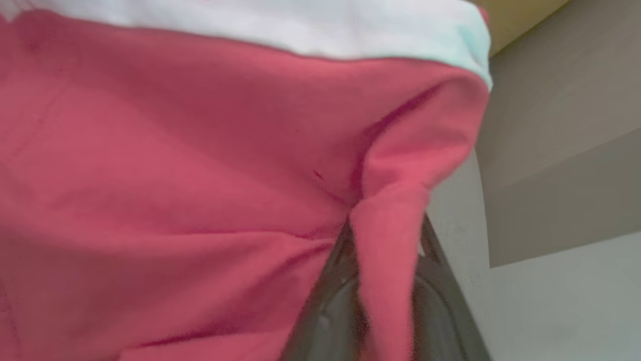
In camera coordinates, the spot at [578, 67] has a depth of 34.2 cm.
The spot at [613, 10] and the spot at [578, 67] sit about 6.7 cm from each other.
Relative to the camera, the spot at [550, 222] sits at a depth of 38.0 cm.
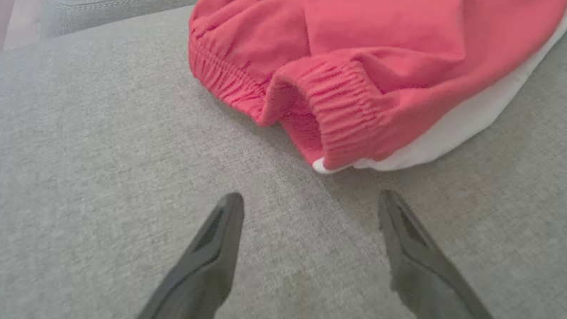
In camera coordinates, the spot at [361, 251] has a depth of 12.1 cm.
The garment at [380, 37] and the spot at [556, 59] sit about 13.0 cm from each other.
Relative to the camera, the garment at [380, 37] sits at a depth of 14.5 cm.
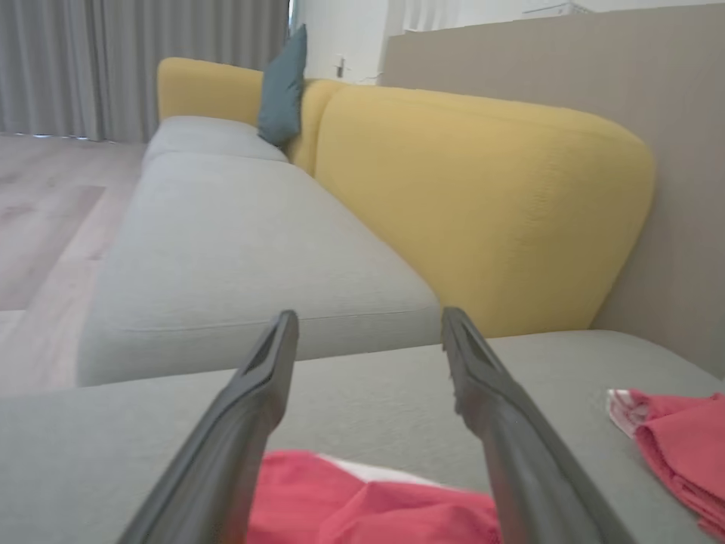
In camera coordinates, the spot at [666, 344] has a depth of 63.2 cm.
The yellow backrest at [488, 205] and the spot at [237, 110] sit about 227.5 cm from each other.
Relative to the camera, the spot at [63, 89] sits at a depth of 272.5 cm.
